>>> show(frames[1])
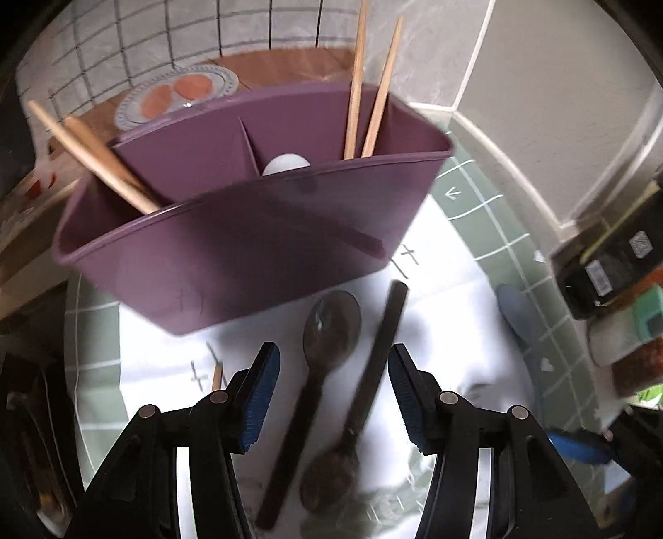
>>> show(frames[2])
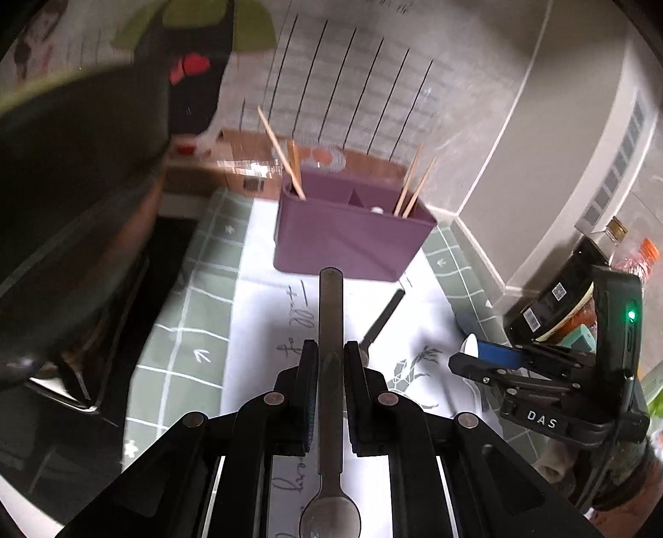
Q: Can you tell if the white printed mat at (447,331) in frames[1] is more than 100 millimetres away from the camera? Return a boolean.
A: True
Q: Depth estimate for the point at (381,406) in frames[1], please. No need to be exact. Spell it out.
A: One hundred forty millimetres.
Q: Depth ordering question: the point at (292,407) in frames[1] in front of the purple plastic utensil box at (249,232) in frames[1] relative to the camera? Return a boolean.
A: False
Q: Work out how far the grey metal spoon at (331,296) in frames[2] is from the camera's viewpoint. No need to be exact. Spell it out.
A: One hundred eleven millimetres.
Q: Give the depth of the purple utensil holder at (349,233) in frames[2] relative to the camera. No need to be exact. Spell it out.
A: Two hundred eighty-three millimetres.
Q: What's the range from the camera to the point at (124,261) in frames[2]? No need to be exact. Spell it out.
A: One hundred twenty-three millimetres.
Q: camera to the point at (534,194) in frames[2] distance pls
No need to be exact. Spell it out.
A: Three hundred millimetres.
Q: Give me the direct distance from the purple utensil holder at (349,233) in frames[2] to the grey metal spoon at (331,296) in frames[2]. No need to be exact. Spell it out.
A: One hundred eighty millimetres.
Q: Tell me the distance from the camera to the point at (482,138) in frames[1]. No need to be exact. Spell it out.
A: Two hundred twenty-two millimetres.
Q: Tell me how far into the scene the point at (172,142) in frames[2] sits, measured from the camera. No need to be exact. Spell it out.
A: Three hundred twenty-three millimetres.
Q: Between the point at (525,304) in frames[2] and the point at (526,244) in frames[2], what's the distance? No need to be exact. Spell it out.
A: One hundred fourteen millimetres.
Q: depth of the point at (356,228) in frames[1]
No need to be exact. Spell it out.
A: One hundred twenty-two millimetres.
